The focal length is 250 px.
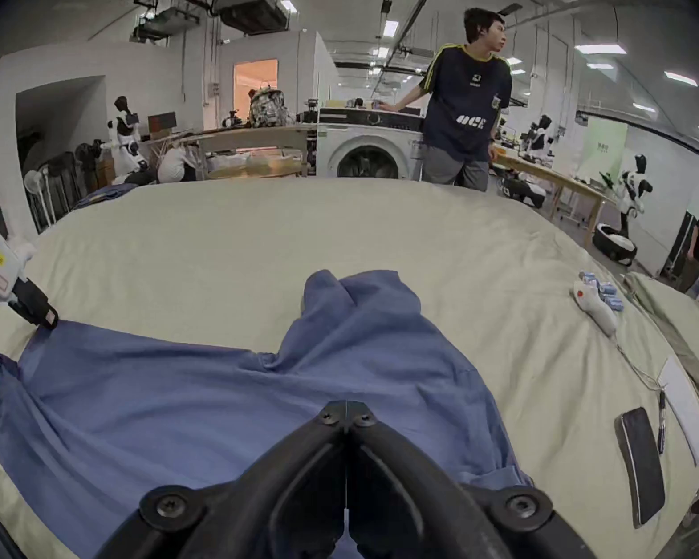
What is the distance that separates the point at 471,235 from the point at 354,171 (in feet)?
3.389

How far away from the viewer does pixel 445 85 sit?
3.098 ft

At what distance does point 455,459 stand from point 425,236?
406 mm

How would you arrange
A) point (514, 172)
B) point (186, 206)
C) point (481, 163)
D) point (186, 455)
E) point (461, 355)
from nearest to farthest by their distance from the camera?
point (186, 455), point (461, 355), point (186, 206), point (481, 163), point (514, 172)

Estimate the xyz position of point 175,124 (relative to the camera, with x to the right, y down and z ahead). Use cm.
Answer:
(-369.6, -339.7, 394.1)

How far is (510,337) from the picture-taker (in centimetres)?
27.9

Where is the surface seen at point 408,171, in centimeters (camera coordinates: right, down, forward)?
(33.5, -61.4, 133.0)

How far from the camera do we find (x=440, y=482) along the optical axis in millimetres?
57

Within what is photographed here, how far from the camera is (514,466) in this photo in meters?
0.145

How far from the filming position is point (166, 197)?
68.0cm

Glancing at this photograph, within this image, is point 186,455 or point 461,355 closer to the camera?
point 186,455

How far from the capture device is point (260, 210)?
1.853 ft

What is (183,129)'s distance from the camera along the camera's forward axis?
4351 mm

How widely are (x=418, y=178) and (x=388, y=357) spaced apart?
4.389 feet

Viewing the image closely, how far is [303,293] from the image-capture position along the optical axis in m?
0.331

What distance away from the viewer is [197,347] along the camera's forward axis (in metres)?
0.234

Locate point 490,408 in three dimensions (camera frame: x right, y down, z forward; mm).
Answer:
(133, 118, 192)

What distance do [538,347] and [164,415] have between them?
0.433m

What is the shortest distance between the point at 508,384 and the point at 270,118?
1.683 m

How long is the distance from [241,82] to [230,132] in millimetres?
5609

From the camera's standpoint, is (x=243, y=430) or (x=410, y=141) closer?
(x=243, y=430)

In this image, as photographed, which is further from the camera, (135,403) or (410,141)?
(410,141)

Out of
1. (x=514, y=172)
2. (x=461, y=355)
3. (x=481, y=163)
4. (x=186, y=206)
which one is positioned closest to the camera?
(x=461, y=355)
